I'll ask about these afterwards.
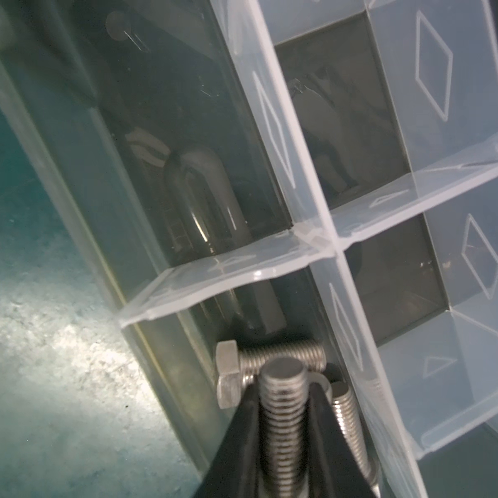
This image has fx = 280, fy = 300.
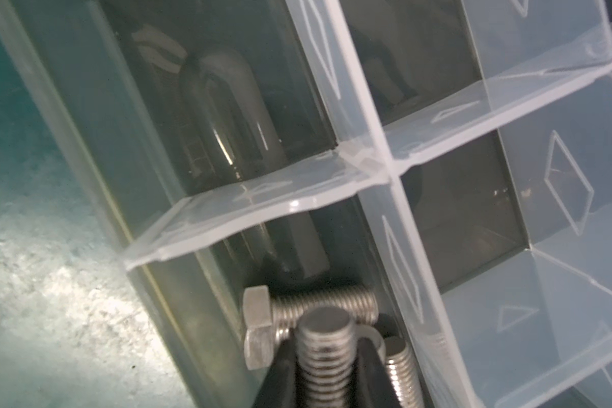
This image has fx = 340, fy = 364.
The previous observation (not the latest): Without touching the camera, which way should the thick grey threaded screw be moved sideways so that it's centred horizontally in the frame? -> left
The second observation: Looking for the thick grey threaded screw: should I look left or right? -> right
